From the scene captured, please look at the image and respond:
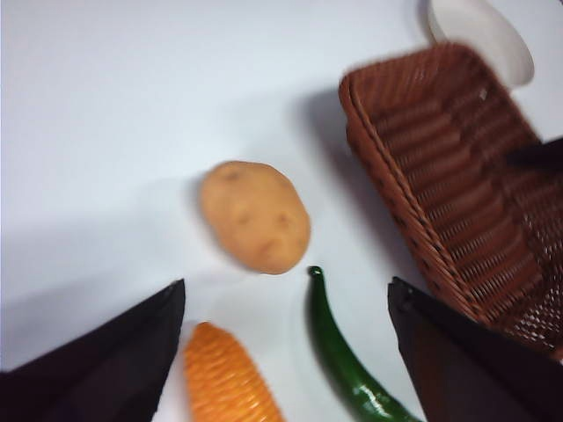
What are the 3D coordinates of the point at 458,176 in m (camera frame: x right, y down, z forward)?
(0.177, -0.037, 0.416)

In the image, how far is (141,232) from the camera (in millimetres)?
291

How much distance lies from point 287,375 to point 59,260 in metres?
0.174

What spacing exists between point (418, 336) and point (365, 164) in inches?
10.64

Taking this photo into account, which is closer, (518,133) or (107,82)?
(107,82)

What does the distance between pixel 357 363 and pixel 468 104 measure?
304 mm

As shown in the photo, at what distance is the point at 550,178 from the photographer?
394mm

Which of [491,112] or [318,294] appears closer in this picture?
[318,294]

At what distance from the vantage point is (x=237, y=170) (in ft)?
0.911

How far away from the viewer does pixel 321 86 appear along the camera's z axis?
0.434 meters

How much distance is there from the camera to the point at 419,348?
0.357 ft

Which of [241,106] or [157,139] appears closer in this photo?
[157,139]

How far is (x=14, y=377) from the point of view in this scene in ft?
0.199

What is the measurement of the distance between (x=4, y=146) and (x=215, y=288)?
0.176 meters

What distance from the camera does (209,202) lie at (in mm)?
272

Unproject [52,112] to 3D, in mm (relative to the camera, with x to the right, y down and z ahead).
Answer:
(-177, -75, 301)

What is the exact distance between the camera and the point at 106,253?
276mm

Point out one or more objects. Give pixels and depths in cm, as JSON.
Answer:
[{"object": "corn", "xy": [229, 377], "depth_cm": 22.5}, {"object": "white bowl", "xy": [485, 34], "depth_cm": 62.2}, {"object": "cucumber", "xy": [343, 360], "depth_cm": 28.6}, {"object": "potato", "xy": [255, 215], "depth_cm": 26.1}]
